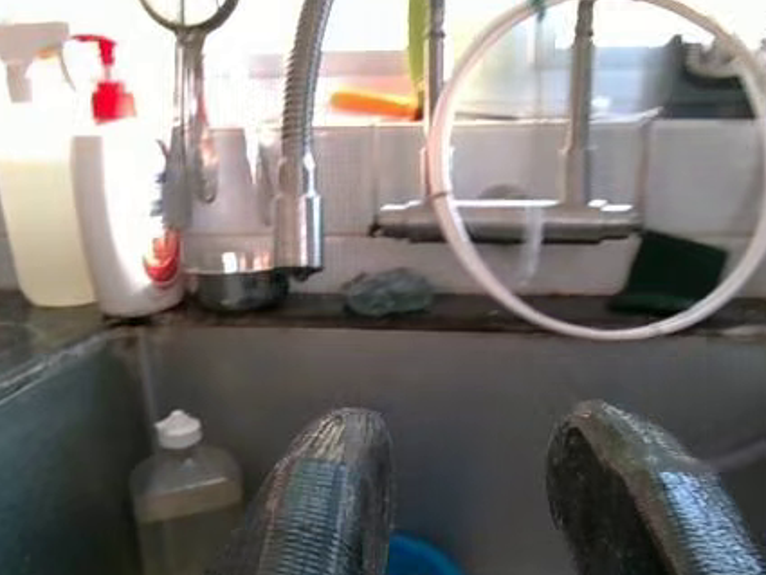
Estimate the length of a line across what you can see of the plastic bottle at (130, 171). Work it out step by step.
True size ≈ 6.3 cm
Endpoints: (75, 183), (163, 165)
Size in the image = √((163 − 75)² + (183 − 165)²) = 90 px
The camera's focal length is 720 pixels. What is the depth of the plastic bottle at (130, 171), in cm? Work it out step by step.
Distance = focal length × true size / size in the image = 720 × 6.3 / 90 = 50.4 cm
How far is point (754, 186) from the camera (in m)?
0.514
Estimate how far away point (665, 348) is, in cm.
49.6
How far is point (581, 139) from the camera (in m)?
0.481
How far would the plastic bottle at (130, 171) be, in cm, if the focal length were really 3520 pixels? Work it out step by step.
Distance = focal length × true size / size in the image = 3520 × 6.3 / 90 = 246.4 cm
